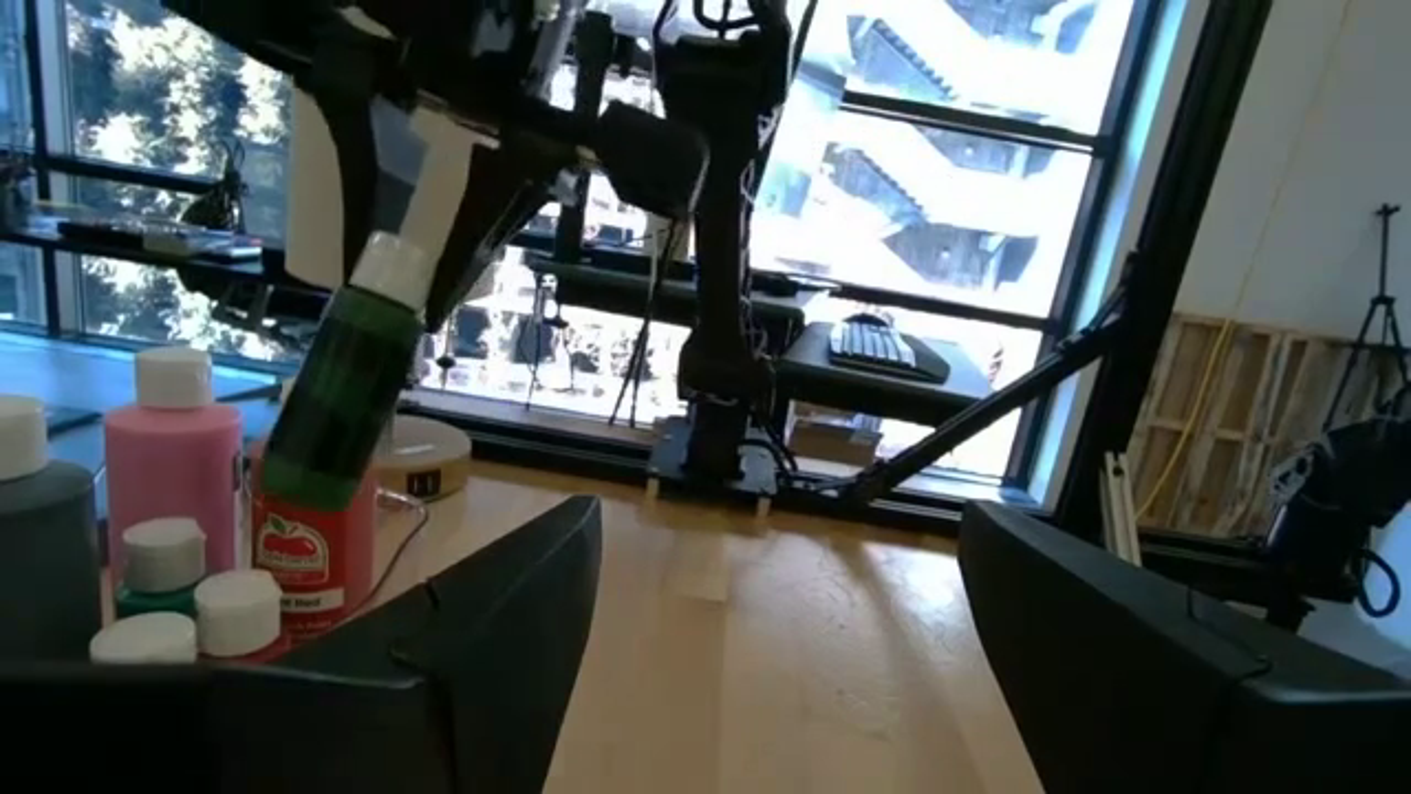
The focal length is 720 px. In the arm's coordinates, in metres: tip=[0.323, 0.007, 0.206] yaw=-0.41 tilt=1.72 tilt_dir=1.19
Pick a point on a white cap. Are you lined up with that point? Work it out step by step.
White cap: pixel (148, 638)
Where the gripper would land, going straight down: below the image
Gap right in the image ≈ -0.176 m
Gap up in the image ≈ 0.107 m
Image right, in the arm's axes = (cos(yaw), sin(yaw)) = (cos(-0.41), sin(-0.41)) = (0.917, -0.399)
Image up, in the arm's axes = (-sin(yaw), cos(yaw)) = (0.399, 0.917)
Move = gap right × image right + gap up × image up = -0.176 × (0.917, -0.399) + 0.107 × (0.399, 0.917) = (-0.119, 0.168) m
Goal = tip + move = (0.323, 0.007) + (-0.119, 0.168) = (0.204, 0.175) m
Distance to move = √((-0.119)² + 0.168²) = 0.206 m
Lined up (within 0.02 m)? 0.206 ≥ 0.02, so no
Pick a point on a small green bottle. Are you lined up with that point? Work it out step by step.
Small green bottle: pixel (340, 406)
Where the gripper would land, going straight down: below the image
Gap right in the image ≈ -0.134 m
Gap up in the image ≈ 0.136 m
Image right, in the arm's axes = (cos(yaw), sin(yaw)) = (cos(-0.41), sin(-0.41)) = (0.917, -0.399)
Image up, in the arm's axes = (-sin(yaw), cos(yaw)) = (0.399, 0.917)
Move = gap right × image right + gap up × image up = -0.134 × (0.917, -0.399) + 0.136 × (0.399, 0.917) = (-0.069, 0.178) m
Goal = tip + move = (0.323, 0.007) + (-0.069, 0.178) = (0.254, 0.185) m
Distance to move = √((-0.069)² + 0.178²) = 0.191 m
Lined up (within 0.02 m)? 0.191 ≥ 0.02, so no
